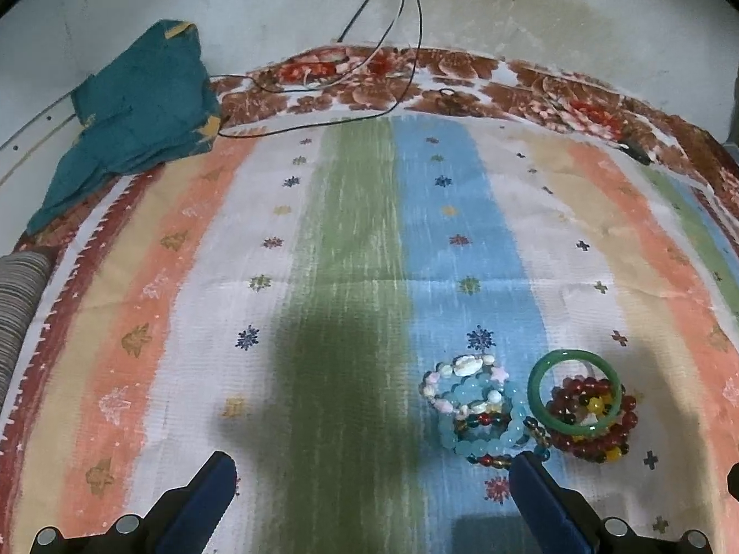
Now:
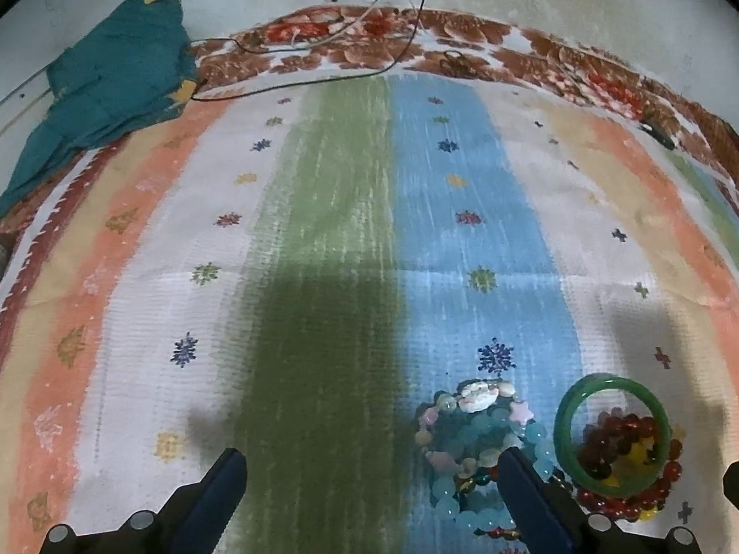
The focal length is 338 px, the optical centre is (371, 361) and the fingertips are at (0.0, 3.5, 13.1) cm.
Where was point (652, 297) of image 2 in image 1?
[611, 292]
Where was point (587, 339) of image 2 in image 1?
[551, 325]
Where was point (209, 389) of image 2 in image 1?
[270, 364]
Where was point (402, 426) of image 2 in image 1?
[413, 386]
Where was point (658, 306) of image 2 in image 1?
[616, 299]
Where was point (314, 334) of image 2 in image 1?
[347, 325]
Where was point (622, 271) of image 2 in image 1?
[584, 273]
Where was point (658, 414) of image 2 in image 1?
[611, 375]
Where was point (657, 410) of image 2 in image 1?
[610, 373]
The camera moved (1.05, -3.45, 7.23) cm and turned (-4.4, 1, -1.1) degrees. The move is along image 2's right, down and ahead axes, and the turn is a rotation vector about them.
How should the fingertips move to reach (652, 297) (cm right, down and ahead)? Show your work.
Match in image 1: (611, 292)
Lens distortion: too large to triangulate
Depth ≈ 20.3 cm
Right of the camera ≈ 23.1 cm
Down from the camera ≈ -5.3 cm
From the fingertips = (right, down, depth) − fingertips = (23.1, -5.3, 20.3) − (0.0, 3.5, 13.1) = (23.1, -8.8, 7.2) cm
Would the fingertips close on that exact spot? no
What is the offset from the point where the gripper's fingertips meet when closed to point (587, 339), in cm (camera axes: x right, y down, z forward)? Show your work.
Match in image 1: (551, 325)
Lens distortion: too large to triangulate
Depth ≈ 19.0 cm
Right of the camera ≈ 14.2 cm
Down from the camera ≈ -1.4 cm
From the fingertips = (right, down, depth) − fingertips = (14.2, -1.4, 19.0) − (0.0, 3.5, 13.1) = (14.2, -4.9, 5.9) cm
Would the fingertips close on that exact spot? no
